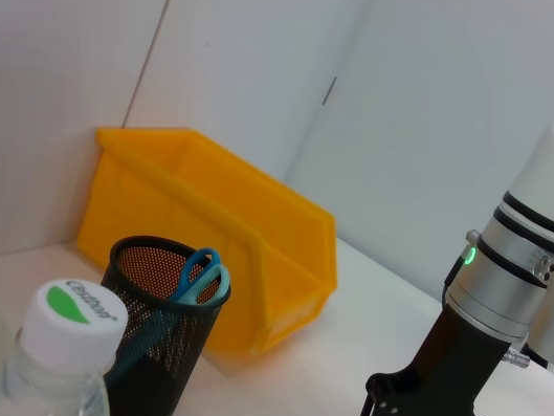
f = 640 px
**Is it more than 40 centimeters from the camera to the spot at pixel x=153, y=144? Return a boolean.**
True

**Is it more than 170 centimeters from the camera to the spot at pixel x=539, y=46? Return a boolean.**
False

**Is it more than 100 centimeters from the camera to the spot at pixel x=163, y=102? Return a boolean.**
False

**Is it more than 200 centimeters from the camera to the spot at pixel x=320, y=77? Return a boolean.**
False

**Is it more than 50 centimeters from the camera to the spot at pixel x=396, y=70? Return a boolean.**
True

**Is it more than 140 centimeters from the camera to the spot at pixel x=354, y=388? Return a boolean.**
False

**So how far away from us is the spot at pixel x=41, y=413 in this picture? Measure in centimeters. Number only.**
21.8

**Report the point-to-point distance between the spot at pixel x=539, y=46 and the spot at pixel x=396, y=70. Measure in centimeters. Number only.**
18.1

